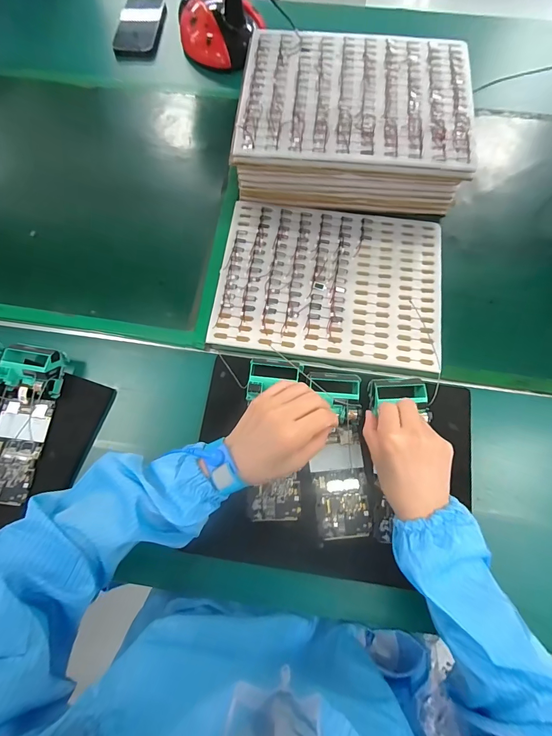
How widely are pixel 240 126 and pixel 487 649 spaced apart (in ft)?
2.039

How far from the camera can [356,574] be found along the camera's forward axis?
0.405 meters

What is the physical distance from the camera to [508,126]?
0.600 meters

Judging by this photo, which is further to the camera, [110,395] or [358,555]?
[110,395]

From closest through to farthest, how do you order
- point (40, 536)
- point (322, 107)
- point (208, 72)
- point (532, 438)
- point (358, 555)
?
point (40, 536), point (358, 555), point (322, 107), point (532, 438), point (208, 72)

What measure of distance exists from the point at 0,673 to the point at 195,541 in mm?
192

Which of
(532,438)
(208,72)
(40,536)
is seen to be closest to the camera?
(40,536)

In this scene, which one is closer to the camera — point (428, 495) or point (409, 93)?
point (428, 495)

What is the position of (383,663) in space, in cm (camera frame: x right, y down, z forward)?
(13.4, 36.5, 43.1)

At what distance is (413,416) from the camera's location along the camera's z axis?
36.3cm

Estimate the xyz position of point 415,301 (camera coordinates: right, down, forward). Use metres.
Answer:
(0.198, -0.095, 0.494)

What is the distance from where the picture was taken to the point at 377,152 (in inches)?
17.72

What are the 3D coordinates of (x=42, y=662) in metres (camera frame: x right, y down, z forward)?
(-0.166, 0.209, 0.247)

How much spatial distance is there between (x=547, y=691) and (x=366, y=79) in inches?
27.27

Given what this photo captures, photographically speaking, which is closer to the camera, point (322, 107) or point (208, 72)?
point (322, 107)

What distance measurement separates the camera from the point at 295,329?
482mm

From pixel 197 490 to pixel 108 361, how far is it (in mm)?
259

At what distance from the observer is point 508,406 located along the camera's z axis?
0.633 metres

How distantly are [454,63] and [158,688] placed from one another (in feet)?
2.553

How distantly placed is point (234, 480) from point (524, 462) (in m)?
0.541

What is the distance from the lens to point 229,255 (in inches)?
20.35

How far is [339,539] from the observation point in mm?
415

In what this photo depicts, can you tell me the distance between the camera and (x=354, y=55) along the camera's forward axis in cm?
49.7
